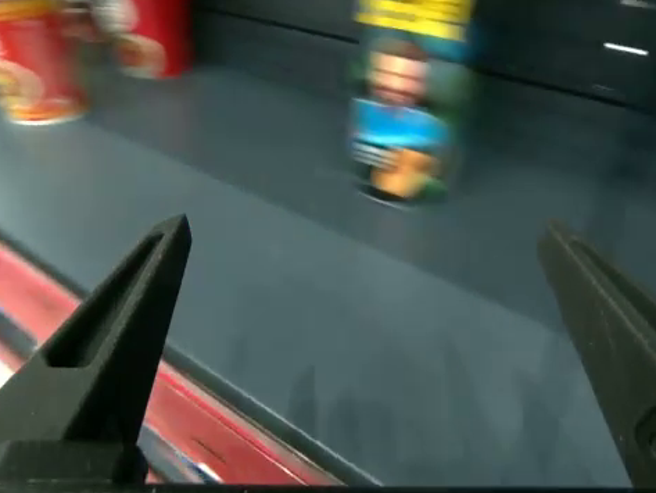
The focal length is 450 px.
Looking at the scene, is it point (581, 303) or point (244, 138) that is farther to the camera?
point (244, 138)

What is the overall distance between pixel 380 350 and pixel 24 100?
0.345m

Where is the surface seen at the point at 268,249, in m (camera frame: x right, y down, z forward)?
(-0.037, 0.002, 0.281)

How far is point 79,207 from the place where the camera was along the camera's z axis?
309 mm

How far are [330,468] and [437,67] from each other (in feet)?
0.688

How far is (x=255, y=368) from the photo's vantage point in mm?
217

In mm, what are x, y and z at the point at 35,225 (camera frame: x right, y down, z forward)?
(-190, -13, 294)

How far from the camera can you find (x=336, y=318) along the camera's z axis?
240 mm

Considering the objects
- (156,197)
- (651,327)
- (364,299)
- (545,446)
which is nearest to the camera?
(651,327)

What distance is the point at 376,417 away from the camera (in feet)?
0.653

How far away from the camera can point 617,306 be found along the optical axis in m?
0.088

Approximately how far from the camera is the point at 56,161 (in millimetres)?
351

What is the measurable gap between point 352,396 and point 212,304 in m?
0.091

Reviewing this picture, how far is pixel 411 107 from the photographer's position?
26.4 cm

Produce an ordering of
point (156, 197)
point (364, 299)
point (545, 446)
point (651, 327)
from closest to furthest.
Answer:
point (651, 327), point (545, 446), point (364, 299), point (156, 197)

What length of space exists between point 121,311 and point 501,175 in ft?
1.044

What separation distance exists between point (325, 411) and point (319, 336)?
0.133 ft

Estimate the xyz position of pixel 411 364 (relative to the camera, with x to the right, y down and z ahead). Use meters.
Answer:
(0.040, 0.058, 0.220)

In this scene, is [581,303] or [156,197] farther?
[156,197]

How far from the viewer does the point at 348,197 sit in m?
0.324

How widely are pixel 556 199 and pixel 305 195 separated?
7.23 inches

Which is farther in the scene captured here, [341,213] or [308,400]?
[341,213]

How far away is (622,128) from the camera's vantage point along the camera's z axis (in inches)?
14.16
